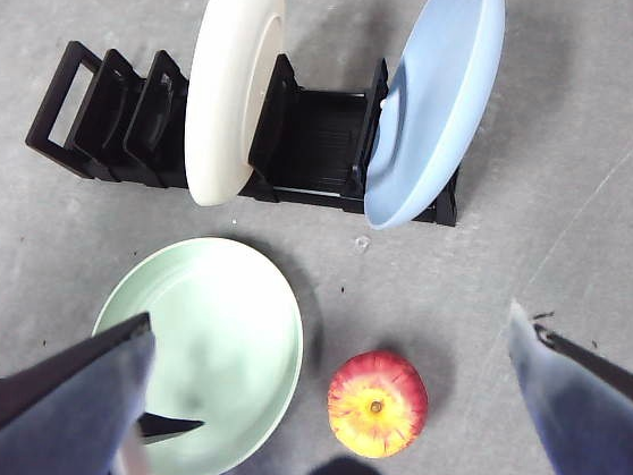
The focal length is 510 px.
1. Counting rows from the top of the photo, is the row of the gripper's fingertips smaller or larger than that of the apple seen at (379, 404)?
Smaller
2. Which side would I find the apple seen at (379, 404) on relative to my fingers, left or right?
Right
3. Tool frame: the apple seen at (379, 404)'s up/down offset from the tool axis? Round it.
16 cm down
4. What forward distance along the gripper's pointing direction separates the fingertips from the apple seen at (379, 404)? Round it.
16 cm
